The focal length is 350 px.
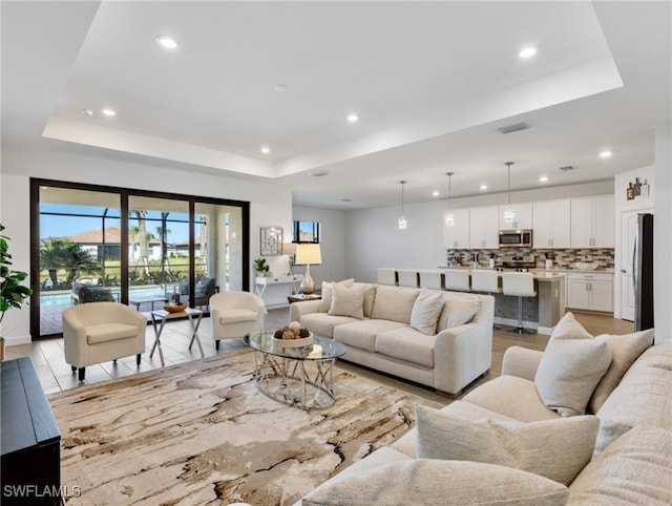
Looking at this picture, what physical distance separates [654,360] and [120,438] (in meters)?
3.09

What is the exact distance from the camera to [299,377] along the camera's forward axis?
11.4ft

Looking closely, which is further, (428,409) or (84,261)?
(84,261)

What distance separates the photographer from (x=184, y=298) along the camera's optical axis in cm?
629

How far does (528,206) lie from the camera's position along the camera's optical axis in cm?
775

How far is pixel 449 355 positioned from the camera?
2.96 meters

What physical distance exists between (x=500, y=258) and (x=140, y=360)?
25.8ft

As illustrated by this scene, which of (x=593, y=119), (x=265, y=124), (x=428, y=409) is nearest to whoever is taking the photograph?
(x=428, y=409)

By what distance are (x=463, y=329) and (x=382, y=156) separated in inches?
114

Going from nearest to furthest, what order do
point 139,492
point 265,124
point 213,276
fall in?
point 139,492 → point 265,124 → point 213,276

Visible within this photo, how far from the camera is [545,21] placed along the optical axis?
8.21 ft

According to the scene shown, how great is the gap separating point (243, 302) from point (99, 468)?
2.80 metres

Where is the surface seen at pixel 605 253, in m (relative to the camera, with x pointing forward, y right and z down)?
(7.14, 5.52, 0.01)

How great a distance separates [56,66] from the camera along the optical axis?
2717mm

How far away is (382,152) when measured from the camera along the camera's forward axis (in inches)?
191

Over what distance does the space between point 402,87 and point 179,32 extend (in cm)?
208

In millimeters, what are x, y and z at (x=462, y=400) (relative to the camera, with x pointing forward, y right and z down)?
(1987, 723, 843)

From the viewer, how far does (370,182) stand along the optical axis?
278 inches

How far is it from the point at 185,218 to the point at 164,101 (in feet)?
9.33

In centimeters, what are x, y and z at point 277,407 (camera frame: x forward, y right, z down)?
(280, -47, 125)

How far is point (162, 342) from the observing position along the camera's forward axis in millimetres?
4742

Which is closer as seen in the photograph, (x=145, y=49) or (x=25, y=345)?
(x=145, y=49)
